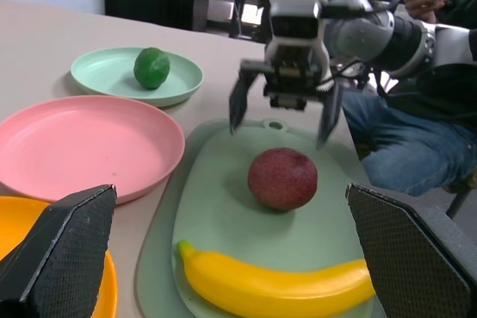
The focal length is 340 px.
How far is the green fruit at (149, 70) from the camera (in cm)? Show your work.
Physical size ~ 5.8 cm
Endpoints: (142, 85), (160, 50)
Size in the image = sqrt((160 - 142)**2 + (85 - 50)**2) = 39 px
Depth = focal length * physical size / size in the image = 340 * 5.8 / 39 = 50.6 cm
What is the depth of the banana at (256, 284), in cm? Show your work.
Physical size ~ 13.2 cm
Endpoints: (187, 277), (370, 297)
Size in the image = sqrt((370 - 187)**2 + (297 - 277)**2) = 184 px
Depth = focal length * physical size / size in the image = 340 * 13.2 / 184 = 24.4 cm
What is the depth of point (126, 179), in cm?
32.7
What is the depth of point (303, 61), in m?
0.32
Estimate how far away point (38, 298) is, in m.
0.06
